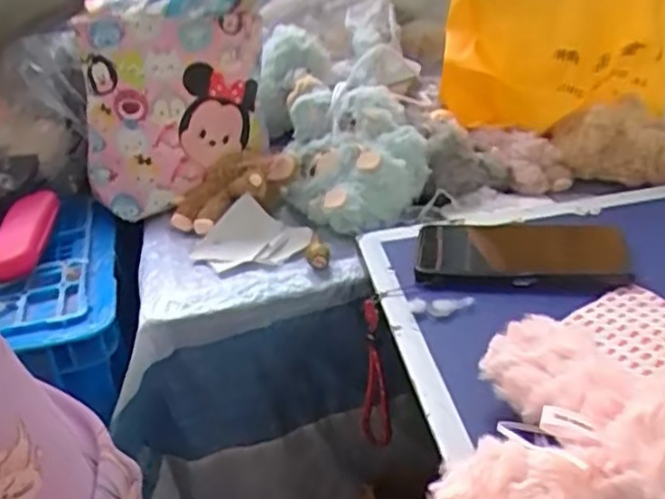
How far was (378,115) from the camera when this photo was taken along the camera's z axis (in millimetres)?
706

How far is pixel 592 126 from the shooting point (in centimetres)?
68.3

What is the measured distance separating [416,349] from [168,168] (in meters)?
0.349

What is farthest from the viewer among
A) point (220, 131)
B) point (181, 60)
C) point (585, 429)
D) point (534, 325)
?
point (220, 131)

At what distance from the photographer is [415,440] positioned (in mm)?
720

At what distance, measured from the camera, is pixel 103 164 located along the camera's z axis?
28.50 inches

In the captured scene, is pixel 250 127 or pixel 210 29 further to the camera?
pixel 250 127

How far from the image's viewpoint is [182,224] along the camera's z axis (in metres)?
0.704

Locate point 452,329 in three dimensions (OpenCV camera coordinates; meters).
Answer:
(0.084, 0.056, 0.501)

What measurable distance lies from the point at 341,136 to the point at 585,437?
17.71 inches

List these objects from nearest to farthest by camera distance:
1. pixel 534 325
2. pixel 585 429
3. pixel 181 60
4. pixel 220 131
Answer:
pixel 585 429 < pixel 534 325 < pixel 181 60 < pixel 220 131

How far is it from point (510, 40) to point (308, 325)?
319mm

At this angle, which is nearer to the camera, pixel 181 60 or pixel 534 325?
pixel 534 325

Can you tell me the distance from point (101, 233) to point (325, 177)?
0.241 meters

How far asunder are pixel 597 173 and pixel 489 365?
0.363 meters

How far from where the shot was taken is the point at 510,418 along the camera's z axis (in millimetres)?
411

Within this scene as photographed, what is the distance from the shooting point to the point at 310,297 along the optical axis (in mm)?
608

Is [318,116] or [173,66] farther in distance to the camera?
[318,116]

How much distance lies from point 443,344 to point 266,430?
0.808ft

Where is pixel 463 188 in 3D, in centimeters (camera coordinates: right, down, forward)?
(12.8, -5.9, 69.2)

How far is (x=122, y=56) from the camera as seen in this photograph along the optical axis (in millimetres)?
669

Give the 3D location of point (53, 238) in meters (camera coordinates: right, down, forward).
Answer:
(-0.282, -0.011, 0.720)

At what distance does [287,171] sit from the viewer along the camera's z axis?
722mm
